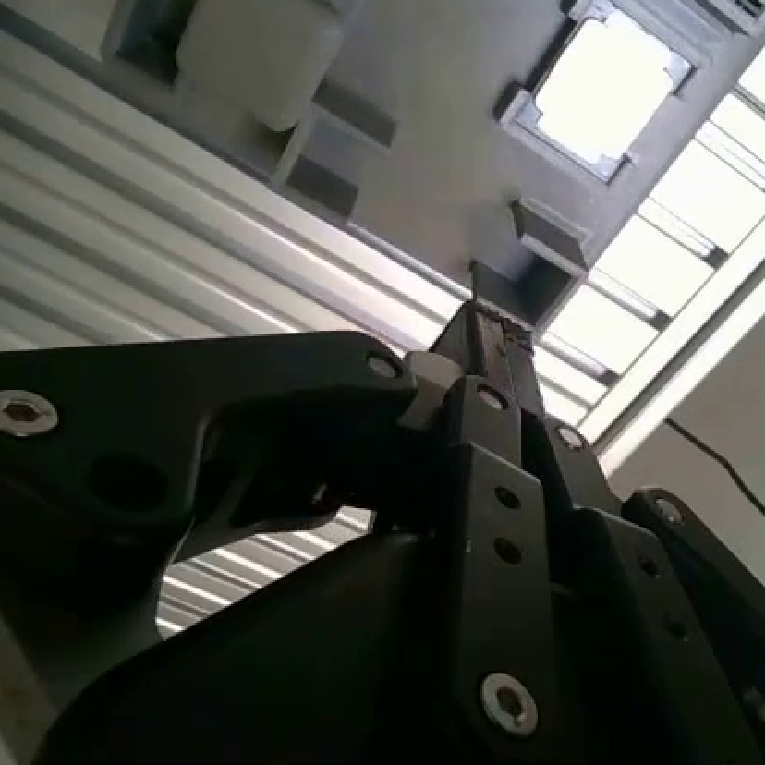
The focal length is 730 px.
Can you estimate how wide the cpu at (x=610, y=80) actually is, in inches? I'd say 1.7 inches.
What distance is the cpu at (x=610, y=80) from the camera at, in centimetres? 27.8 centimetres or so.
